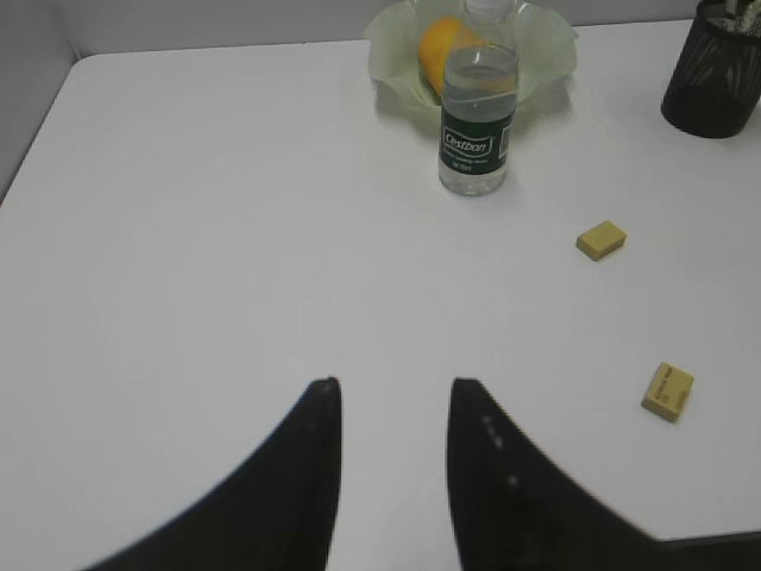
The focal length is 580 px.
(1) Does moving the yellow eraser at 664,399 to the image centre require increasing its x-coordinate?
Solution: No
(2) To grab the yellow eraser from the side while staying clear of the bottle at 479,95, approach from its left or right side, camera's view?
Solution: Right
